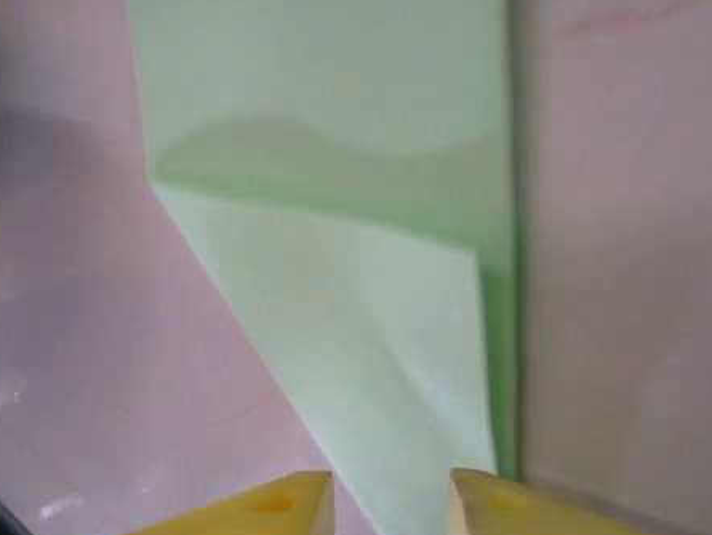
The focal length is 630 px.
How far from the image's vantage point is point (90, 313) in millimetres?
195

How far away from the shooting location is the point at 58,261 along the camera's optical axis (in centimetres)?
20.1

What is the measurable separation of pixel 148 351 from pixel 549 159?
5.10 inches

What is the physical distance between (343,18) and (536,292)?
5.4cm

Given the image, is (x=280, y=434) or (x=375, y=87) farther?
(x=280, y=434)

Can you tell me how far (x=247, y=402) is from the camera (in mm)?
150

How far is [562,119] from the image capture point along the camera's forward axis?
0.274 feet

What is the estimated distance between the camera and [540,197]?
0.089 m

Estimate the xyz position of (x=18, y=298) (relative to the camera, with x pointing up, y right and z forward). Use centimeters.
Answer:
(-1.1, -12.2, 23.1)

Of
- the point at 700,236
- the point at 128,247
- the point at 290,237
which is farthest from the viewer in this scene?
the point at 128,247

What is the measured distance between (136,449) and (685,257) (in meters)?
0.173

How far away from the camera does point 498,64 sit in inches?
3.46

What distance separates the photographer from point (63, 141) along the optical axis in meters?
0.179

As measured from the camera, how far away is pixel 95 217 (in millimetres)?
178

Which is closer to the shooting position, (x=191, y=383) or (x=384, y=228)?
(x=384, y=228)

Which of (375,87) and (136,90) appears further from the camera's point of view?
(136,90)

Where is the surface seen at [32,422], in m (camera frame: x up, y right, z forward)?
(-0.062, -0.129, 0.254)

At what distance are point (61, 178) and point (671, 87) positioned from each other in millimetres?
166

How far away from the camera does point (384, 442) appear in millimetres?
122

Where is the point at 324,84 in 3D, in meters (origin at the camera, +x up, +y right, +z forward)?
(0.032, -0.005, 0.110)

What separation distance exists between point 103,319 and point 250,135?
3.70 inches

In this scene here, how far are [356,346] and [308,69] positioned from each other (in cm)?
5.2

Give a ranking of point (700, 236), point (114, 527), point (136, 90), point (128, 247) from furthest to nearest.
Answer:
point (114, 527), point (128, 247), point (136, 90), point (700, 236)
